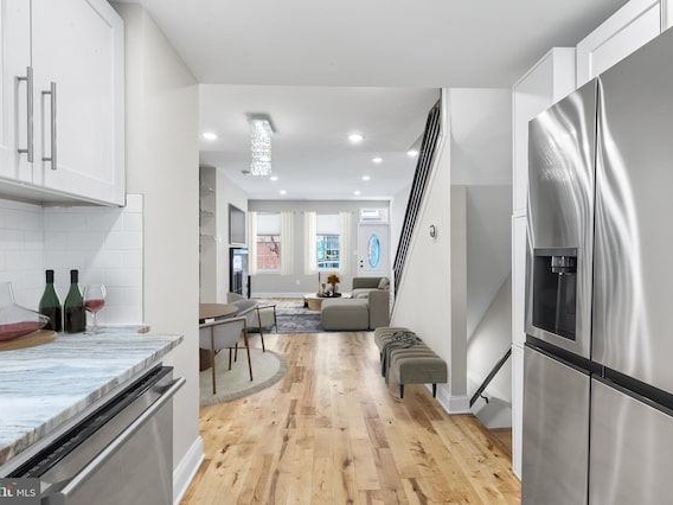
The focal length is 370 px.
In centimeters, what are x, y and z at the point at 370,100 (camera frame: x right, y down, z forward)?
(31, -142, 348)

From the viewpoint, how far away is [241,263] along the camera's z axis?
864 cm

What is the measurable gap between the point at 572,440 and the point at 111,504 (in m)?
1.36

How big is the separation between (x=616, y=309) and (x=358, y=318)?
5.21 meters

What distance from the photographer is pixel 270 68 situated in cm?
219

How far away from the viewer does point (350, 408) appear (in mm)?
3176

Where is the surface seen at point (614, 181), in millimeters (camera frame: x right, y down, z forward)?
(778, -198, 1045)

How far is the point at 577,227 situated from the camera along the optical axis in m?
1.20

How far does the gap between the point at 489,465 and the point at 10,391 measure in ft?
8.11

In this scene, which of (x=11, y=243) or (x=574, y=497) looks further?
(x=11, y=243)

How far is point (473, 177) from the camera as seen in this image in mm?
3097

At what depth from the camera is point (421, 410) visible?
10.4 ft

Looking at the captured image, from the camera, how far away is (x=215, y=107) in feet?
12.1

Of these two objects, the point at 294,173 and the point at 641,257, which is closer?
the point at 641,257

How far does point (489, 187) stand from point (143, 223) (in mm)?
2617

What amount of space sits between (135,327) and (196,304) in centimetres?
70

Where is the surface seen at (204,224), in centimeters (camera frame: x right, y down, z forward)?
(-239, -50, 677)

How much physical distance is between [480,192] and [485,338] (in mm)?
1657

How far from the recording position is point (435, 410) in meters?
3.18

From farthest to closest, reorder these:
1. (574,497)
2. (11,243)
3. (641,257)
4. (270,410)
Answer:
(270,410), (11,243), (574,497), (641,257)

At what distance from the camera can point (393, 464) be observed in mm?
2345

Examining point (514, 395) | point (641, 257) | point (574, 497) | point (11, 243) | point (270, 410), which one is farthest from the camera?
point (270, 410)

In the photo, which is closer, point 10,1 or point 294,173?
point 10,1
